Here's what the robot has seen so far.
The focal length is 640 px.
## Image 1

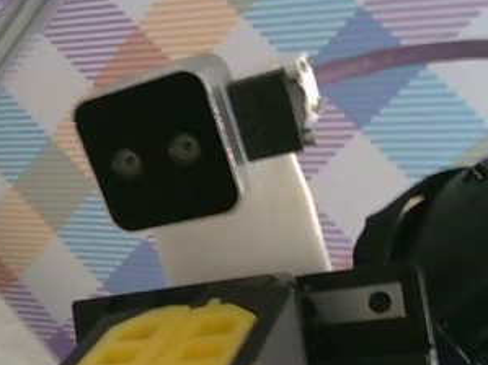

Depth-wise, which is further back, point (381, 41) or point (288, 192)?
Point (381, 41).

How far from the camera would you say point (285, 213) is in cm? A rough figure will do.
19 centimeters.

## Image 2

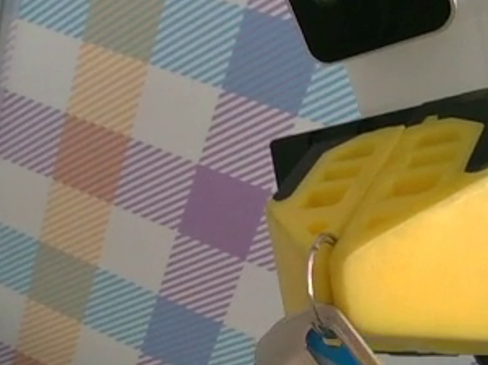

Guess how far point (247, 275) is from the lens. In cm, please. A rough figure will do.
75 centimeters.

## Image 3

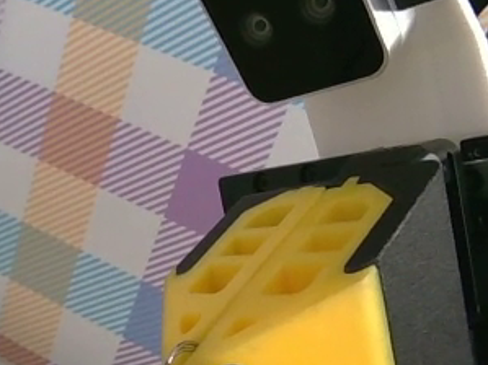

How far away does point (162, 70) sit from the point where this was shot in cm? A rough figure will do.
70 centimeters.

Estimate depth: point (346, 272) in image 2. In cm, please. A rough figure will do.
12 centimeters.

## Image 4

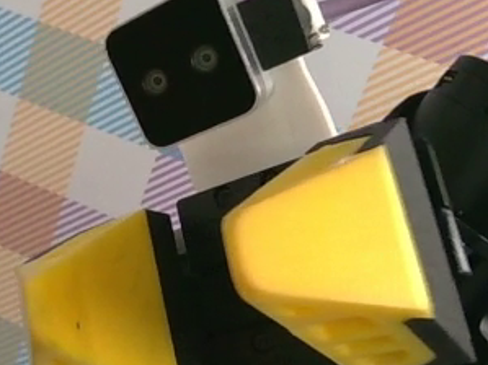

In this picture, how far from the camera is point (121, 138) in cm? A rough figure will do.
70 centimeters.

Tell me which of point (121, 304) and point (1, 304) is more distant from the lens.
Point (1, 304).

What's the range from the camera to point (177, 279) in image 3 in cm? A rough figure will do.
14 centimeters.

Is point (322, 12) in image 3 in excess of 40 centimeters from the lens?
No.

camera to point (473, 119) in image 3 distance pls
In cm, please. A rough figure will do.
17 centimeters.

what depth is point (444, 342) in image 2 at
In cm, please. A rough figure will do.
12 centimeters.

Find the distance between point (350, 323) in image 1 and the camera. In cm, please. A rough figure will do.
18 centimeters.

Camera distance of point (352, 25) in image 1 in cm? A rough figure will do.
68 centimeters.

